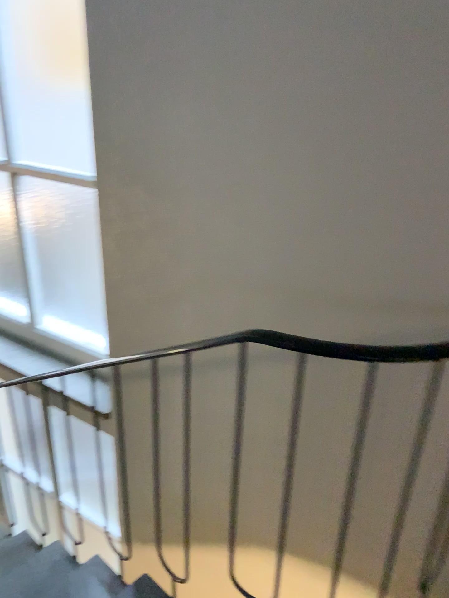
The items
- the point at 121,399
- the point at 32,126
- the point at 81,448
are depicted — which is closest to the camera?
the point at 121,399

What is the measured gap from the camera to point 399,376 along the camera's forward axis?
4.46ft

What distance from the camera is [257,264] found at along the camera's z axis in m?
1.51

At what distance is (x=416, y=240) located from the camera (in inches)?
48.1

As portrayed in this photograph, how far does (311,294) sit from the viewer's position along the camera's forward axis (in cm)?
144

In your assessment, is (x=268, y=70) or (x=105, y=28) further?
(x=105, y=28)

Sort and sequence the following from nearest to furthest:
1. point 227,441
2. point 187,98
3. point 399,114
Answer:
1. point 399,114
2. point 187,98
3. point 227,441

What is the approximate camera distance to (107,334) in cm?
201

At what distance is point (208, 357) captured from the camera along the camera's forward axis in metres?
1.74

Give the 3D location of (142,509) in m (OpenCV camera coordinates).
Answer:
(-0.37, 0.99, 2.27)

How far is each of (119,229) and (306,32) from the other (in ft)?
3.03

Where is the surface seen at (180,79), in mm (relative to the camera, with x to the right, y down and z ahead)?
(-127, -624, 1453)

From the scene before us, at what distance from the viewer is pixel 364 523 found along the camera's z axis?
1573 millimetres

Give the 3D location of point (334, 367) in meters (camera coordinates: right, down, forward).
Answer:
(0.33, 0.22, 1.47)

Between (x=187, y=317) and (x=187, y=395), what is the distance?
11.6 inches

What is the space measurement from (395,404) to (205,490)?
96cm

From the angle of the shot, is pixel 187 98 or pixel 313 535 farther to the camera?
pixel 313 535

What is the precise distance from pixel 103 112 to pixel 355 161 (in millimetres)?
895

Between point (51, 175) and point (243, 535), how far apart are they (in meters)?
1.75

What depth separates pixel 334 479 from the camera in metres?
1.63

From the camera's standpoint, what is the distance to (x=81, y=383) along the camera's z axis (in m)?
2.48

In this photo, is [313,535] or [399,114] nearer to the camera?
[399,114]

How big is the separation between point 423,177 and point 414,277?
0.25 metres
